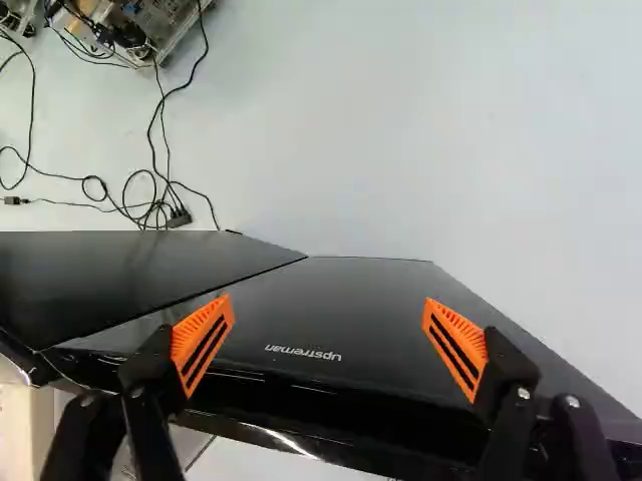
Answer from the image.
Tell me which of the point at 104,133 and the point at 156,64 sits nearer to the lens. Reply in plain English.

the point at 156,64

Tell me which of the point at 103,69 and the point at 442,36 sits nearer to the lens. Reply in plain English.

the point at 442,36

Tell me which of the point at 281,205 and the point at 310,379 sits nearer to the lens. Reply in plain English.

the point at 310,379

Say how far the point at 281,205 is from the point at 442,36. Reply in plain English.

Roughly 81.7 centimetres in a straight line.

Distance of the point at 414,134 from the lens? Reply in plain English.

The camera is 84.0 centimetres from the point at 414,134.

